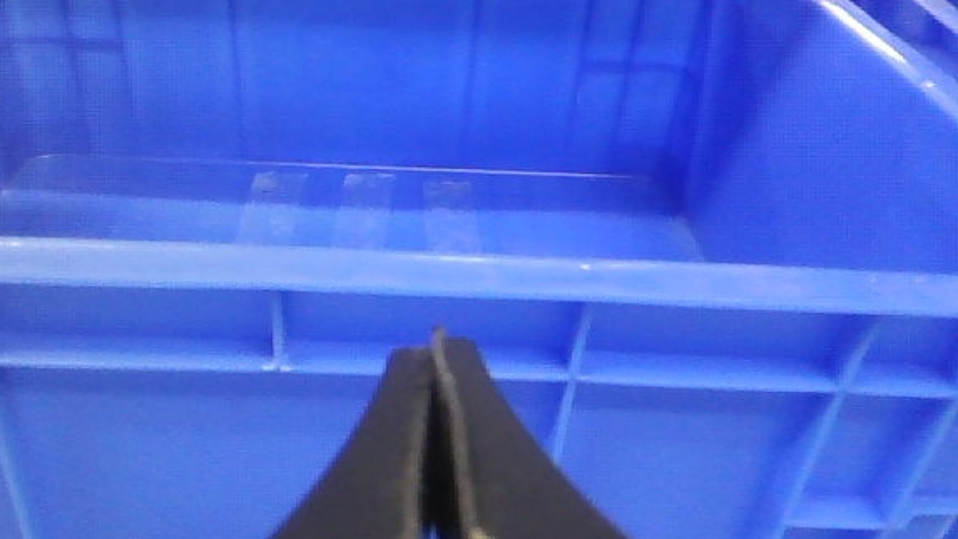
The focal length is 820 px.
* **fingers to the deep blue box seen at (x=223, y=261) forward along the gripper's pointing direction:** 5 centimeters.
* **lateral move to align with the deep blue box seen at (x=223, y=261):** 4 centimeters left.
